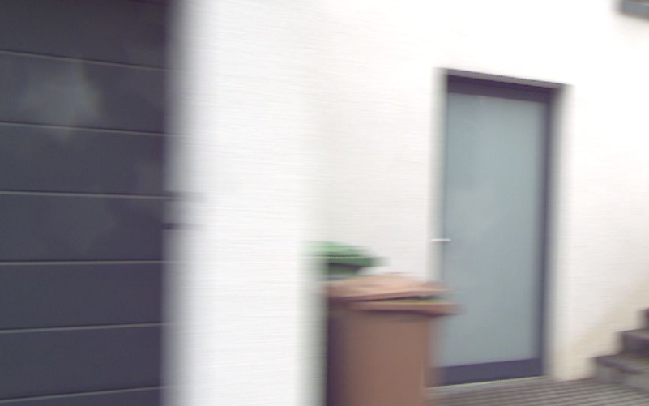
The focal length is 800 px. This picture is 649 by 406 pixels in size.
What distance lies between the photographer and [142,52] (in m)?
3.41

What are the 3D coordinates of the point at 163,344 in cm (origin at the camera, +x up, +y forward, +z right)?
(-55, 338, -63)

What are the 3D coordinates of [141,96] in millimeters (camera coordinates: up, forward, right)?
(404, 3384, -703)

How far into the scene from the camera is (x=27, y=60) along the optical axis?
3.30 m

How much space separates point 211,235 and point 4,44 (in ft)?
3.27

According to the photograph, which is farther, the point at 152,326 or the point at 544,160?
the point at 544,160

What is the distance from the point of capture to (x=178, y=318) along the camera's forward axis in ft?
10.6

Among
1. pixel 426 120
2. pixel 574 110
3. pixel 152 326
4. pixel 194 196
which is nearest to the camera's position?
pixel 194 196

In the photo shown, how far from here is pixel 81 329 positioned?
3.34 metres

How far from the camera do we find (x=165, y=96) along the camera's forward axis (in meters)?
3.35

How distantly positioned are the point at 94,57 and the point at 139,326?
3.36 feet

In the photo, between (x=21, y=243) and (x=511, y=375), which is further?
(x=511, y=375)

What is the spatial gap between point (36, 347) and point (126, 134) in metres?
0.86

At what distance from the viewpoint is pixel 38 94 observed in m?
3.26

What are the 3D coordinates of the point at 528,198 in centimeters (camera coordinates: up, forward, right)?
(4, 608, 160)

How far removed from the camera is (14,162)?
10.6ft

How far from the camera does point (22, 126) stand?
325 centimetres

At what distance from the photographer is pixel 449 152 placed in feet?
19.1

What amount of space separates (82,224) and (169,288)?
403 mm

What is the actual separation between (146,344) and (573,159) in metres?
3.81

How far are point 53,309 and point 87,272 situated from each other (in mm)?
183

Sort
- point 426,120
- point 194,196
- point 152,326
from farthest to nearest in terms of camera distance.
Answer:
point 426,120 > point 152,326 > point 194,196
